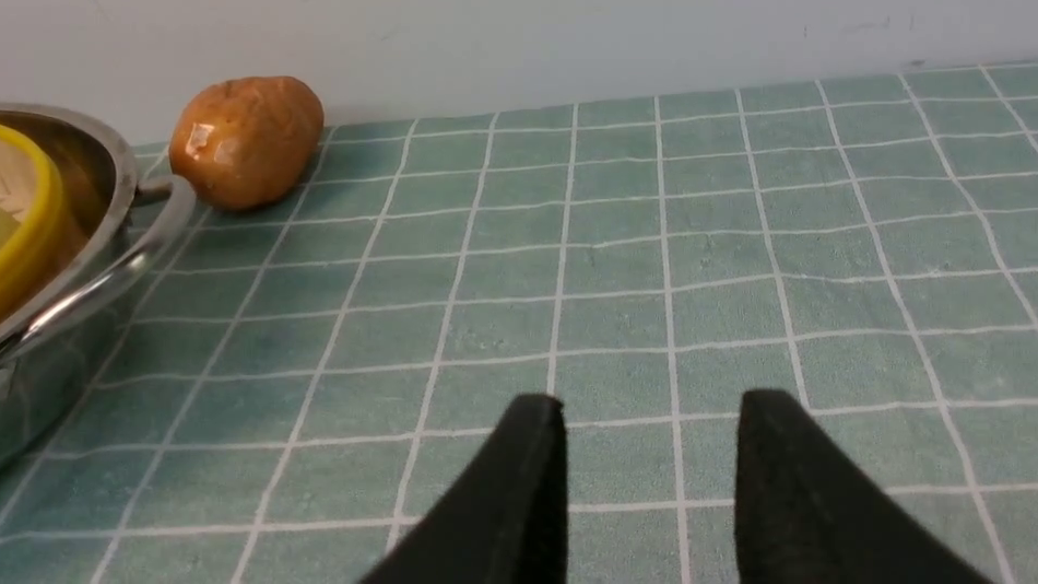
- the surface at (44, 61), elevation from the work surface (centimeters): 5.8
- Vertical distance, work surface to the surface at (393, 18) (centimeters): 6.5
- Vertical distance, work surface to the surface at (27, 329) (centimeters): 6.8
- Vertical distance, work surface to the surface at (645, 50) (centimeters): 3.0
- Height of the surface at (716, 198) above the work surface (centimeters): 0.0
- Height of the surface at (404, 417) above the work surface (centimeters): 0.0
